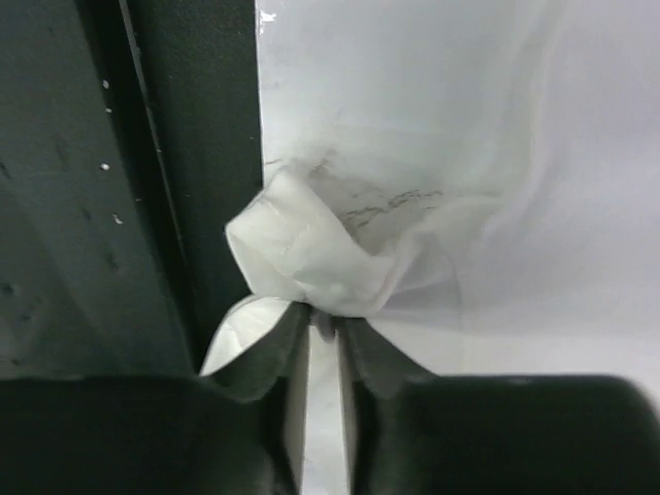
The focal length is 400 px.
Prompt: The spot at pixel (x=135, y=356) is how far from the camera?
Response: 178 millimeters.

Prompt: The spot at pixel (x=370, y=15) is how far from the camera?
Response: 89 millimeters.

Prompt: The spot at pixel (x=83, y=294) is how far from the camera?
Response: 151 millimeters.

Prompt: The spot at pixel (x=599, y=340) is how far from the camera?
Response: 156 millimeters.

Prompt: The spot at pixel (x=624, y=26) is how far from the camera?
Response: 87 millimeters.

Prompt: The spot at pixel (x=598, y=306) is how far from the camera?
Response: 145 millimeters.

